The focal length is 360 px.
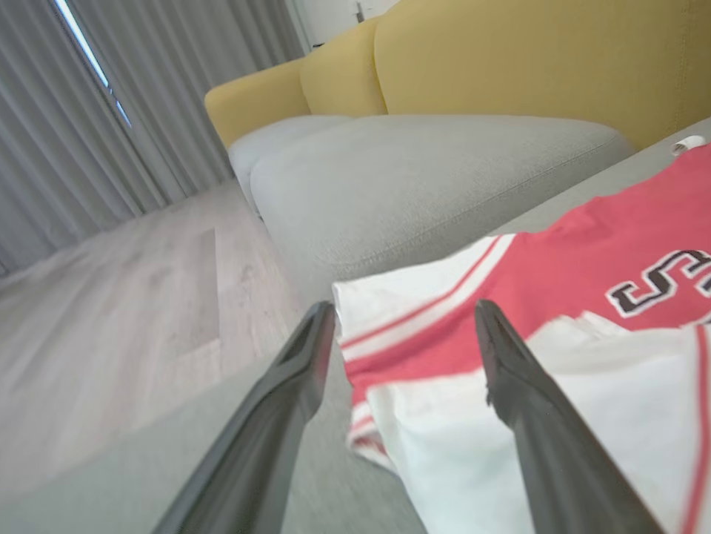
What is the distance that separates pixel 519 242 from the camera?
0.249m

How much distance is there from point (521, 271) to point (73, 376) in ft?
4.598

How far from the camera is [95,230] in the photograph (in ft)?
10.159

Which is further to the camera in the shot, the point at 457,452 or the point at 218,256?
the point at 218,256

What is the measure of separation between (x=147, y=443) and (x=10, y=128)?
3.521m

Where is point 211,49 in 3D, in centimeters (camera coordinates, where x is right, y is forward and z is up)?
(-108.7, 293.2, 165.7)

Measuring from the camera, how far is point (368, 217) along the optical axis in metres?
0.493

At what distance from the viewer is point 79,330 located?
1.482 meters

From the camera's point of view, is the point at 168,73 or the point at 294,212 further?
the point at 168,73

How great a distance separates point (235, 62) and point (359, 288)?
10.954 feet

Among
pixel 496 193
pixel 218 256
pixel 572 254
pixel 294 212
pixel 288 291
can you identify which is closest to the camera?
pixel 572 254

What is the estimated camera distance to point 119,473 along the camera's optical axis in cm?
22.7

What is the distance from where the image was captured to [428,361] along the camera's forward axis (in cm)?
19.4

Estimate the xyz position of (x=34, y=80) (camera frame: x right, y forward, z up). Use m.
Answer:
(-2.190, 2.682, 1.275)

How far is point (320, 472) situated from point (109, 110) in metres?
3.470

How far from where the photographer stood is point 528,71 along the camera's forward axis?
2.343 feet

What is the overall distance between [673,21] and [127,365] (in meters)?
1.452

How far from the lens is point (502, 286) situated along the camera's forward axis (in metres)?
0.219

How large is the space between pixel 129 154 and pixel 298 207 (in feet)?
9.650

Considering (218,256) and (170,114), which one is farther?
(170,114)

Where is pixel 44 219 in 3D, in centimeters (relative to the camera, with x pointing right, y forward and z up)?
(-233.0, 295.8, 35.2)

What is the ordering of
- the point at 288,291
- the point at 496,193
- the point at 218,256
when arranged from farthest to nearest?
the point at 218,256
the point at 288,291
the point at 496,193

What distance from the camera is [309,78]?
2158 millimetres
